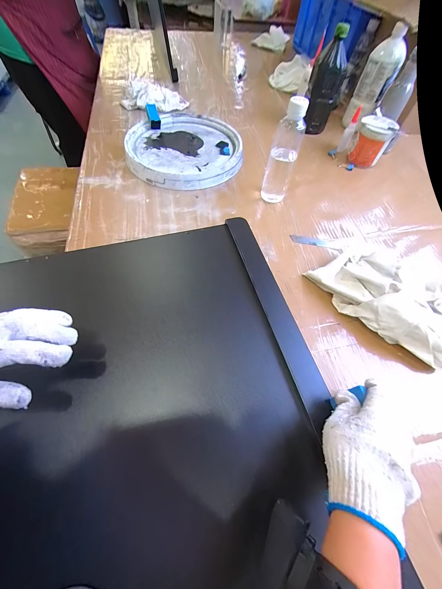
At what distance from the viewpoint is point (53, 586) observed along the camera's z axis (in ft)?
0.726

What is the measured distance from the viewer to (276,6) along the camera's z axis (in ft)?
4.240

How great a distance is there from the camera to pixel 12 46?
0.813m

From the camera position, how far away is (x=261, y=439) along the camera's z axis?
0.983 ft

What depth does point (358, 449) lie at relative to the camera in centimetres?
20.5

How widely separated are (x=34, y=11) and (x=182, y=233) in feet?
3.118

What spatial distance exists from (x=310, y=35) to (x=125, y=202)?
121.0 cm

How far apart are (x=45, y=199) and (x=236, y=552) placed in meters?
0.955

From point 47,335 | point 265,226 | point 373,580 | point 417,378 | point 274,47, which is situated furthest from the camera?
point 274,47

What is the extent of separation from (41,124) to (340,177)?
8.541 ft

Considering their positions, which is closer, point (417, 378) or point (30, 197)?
point (417, 378)

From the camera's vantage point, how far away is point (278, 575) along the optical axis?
0.605 ft

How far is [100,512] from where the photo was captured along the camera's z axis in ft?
0.848

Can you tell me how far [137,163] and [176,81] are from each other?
556mm

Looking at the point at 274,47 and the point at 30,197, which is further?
the point at 274,47

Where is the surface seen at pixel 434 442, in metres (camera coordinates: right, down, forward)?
(0.299, 0.207, 0.326)

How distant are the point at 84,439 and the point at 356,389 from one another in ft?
1.121

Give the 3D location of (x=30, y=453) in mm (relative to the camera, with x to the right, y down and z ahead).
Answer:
(-230, 192, 280)

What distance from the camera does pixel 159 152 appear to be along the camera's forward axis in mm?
587

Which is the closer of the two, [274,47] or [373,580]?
[373,580]

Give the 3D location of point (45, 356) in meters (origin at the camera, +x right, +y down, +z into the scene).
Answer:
(-0.186, 0.065, 0.245)

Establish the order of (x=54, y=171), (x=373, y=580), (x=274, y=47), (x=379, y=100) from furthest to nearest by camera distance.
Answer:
1. (x=274, y=47)
2. (x=54, y=171)
3. (x=379, y=100)
4. (x=373, y=580)

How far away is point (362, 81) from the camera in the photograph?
66.8cm
